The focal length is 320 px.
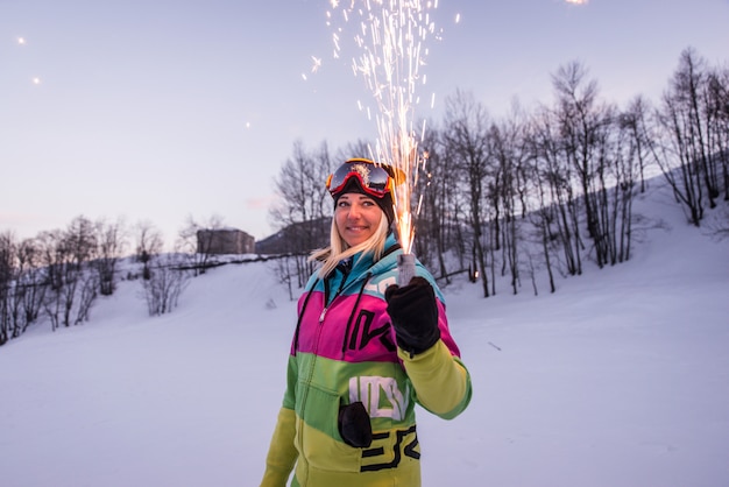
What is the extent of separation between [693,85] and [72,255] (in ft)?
235

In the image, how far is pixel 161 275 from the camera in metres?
38.9

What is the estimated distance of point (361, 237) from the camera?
2.11 meters

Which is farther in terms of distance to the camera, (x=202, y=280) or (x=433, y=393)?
(x=202, y=280)

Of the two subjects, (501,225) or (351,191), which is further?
(501,225)

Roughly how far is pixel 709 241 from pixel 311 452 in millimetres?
32962

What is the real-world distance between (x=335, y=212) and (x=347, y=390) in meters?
1.19

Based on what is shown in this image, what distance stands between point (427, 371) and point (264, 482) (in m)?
1.64

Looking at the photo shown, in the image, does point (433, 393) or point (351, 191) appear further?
point (351, 191)

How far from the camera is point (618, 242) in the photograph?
28.9 m

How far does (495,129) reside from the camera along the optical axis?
27.1 m

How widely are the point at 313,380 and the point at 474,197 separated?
26.5 meters

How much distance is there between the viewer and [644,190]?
36.5 m

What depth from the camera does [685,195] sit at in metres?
31.0

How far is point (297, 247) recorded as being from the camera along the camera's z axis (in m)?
35.2

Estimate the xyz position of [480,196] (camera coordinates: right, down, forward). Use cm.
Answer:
(973, -396, 2727)

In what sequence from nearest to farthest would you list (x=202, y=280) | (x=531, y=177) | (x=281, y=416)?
(x=281, y=416) → (x=531, y=177) → (x=202, y=280)

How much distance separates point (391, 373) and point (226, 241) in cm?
6397

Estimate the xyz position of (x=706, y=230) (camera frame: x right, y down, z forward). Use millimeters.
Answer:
(26062, -1021, 24750)

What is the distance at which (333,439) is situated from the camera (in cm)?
164

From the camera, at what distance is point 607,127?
1073 inches

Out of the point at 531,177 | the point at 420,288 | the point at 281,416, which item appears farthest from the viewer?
the point at 531,177

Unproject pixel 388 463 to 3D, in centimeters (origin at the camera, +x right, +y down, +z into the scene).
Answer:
(12, 109, 161)
